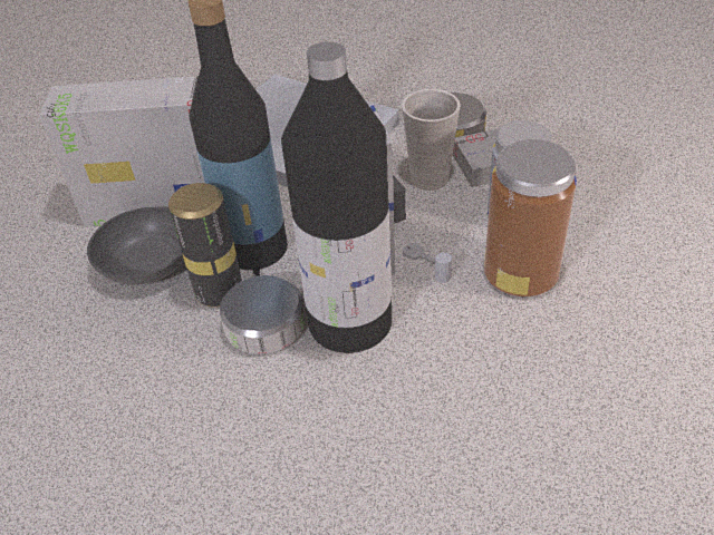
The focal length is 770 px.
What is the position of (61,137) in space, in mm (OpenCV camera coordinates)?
(-322, -142, 844)

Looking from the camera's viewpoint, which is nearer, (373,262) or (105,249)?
(373,262)

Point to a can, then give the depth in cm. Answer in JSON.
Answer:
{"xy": [262, 314], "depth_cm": 77.1}

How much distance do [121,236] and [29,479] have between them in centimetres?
30.5

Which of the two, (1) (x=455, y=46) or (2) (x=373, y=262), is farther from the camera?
(1) (x=455, y=46)

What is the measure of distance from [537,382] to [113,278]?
0.452 meters

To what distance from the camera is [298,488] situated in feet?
2.203

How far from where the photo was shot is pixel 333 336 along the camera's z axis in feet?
2.495

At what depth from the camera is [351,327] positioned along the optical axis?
74.7 cm

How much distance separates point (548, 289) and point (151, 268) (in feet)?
1.441

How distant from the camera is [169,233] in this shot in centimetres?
90.1

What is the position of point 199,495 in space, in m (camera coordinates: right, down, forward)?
(-0.137, 0.199, 0.672)

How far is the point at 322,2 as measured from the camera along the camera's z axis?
1322 mm

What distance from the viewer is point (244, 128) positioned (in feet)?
2.427

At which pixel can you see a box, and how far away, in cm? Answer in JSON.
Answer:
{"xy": [123, 143], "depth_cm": 85.2}

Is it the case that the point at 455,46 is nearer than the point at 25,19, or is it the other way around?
the point at 455,46

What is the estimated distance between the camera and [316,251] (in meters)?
0.683

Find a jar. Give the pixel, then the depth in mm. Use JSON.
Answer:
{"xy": [529, 216], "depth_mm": 731}

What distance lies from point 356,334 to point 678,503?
32.1 cm

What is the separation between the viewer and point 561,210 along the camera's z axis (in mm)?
733
